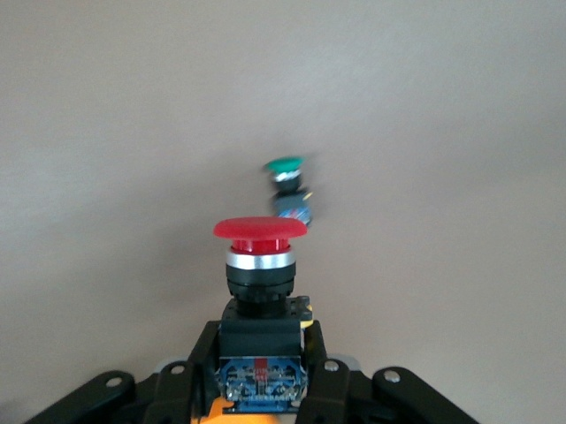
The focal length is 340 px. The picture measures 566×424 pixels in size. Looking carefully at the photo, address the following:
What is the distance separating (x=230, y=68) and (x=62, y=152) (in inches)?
8.23

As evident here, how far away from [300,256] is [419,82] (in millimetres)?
236

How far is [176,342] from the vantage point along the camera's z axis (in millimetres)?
440

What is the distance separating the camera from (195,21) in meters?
0.347

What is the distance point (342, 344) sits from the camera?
0.445 metres

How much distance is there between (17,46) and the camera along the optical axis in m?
0.349

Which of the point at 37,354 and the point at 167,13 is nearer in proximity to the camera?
the point at 167,13

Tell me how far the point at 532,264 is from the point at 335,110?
31.2 centimetres

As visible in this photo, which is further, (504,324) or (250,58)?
(504,324)

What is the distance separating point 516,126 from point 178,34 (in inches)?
15.00

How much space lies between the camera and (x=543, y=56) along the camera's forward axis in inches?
14.25

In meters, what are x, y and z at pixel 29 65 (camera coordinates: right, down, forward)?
(-0.267, -0.154, 0.354)

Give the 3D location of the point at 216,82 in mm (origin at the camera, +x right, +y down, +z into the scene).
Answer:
(-73, -139, 362)

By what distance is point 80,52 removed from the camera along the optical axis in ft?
1.155

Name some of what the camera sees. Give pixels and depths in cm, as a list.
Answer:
- red button (258, 266): 14.3 cm

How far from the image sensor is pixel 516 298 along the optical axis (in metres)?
0.433

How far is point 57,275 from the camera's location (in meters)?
0.414

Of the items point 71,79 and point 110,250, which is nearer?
point 71,79
